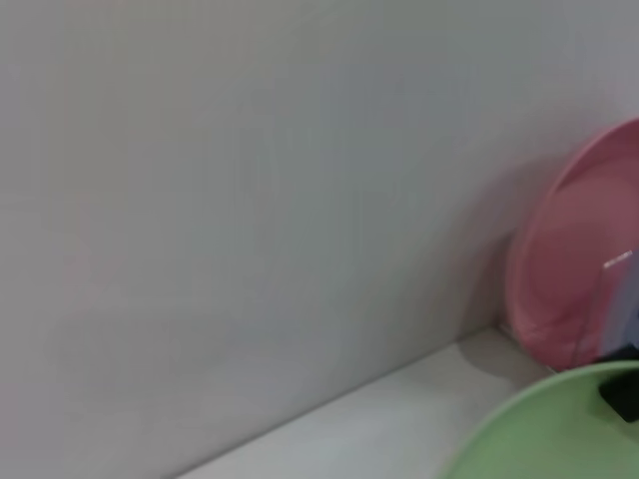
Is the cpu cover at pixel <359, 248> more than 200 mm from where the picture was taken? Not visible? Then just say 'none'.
none
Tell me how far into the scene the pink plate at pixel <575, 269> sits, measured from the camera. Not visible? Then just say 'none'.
462 mm
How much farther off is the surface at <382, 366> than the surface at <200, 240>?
148 mm
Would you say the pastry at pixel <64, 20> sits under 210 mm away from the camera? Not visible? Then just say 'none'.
none
